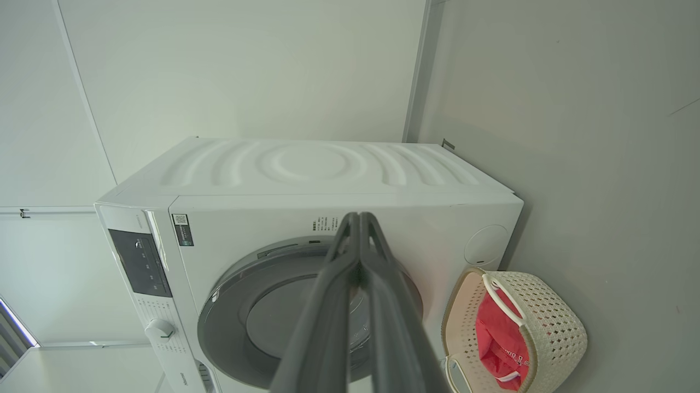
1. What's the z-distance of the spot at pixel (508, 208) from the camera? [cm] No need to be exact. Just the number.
51
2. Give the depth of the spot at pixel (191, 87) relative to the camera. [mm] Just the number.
870
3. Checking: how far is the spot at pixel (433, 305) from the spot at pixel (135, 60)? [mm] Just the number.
1110
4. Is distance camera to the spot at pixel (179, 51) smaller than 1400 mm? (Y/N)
Y
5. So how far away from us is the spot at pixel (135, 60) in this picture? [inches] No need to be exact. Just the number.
32
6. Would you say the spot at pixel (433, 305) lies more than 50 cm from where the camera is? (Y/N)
Y
